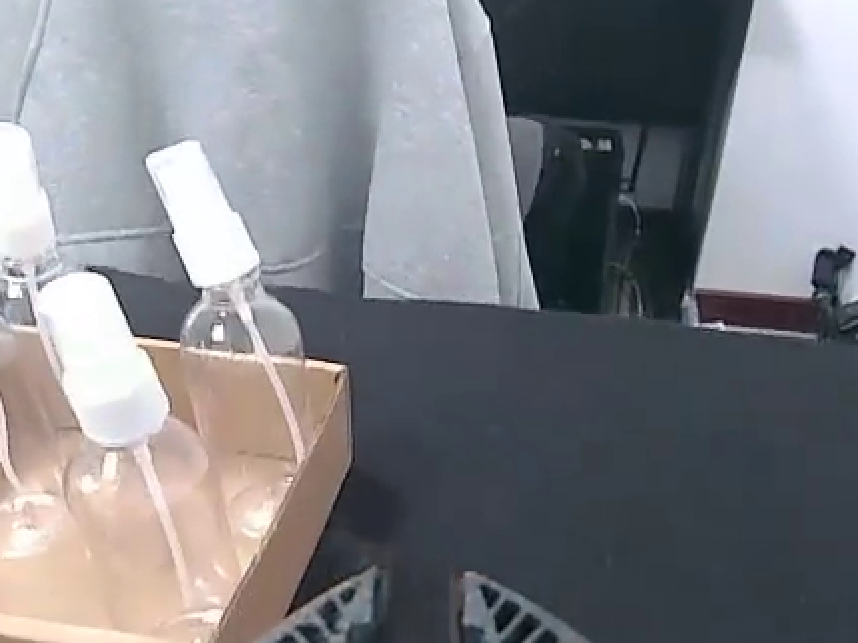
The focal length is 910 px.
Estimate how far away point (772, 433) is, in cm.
39.4
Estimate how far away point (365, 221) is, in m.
0.666
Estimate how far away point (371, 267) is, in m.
0.691
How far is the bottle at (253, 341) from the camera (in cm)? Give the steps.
Actual size ≈ 4.0 cm
Opposite edges: (182, 354), (298, 334)
Size in the image = √((298 - 182)² + (354 - 334)²) = 118 px
Distance from the camera = focal length × actual size / size in the image = 910 × 4.0 / 118 = 30.8 cm
